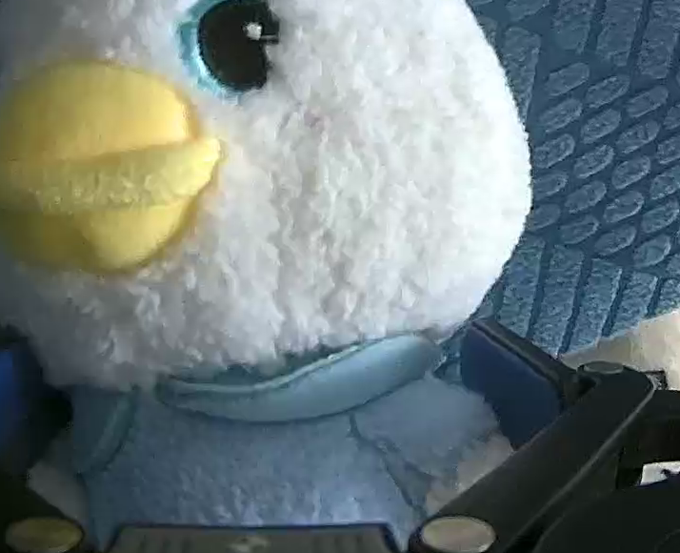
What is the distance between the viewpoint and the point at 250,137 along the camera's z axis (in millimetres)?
98

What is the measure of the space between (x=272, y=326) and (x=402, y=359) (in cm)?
2.2

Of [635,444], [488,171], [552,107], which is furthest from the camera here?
[552,107]

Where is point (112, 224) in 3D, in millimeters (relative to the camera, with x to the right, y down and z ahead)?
(-31, -7, 94)

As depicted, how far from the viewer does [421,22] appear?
0.344 feet

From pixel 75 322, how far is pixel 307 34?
54 millimetres

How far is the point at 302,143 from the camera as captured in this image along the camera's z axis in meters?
0.10

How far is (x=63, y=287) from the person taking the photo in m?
0.10

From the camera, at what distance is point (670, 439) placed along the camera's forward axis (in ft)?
0.29

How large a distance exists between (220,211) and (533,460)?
0.05 meters

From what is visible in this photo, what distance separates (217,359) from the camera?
0.330 ft

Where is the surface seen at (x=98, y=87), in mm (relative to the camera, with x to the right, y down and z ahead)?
(-34, -26, 93)

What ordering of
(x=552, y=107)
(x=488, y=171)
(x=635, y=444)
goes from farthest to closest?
(x=552, y=107) > (x=488, y=171) > (x=635, y=444)

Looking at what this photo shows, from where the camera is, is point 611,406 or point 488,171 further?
point 488,171

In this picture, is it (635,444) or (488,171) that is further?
(488,171)

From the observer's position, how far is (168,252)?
0.317 feet

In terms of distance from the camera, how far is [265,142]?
0.322 ft

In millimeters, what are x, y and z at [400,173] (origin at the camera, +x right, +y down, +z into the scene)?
(9, -15, 103)

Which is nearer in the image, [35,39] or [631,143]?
[35,39]

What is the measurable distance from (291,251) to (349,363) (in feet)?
0.06

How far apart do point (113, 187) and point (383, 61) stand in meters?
0.04

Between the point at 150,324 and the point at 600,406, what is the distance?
6.3 centimetres

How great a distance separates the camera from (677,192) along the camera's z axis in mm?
195
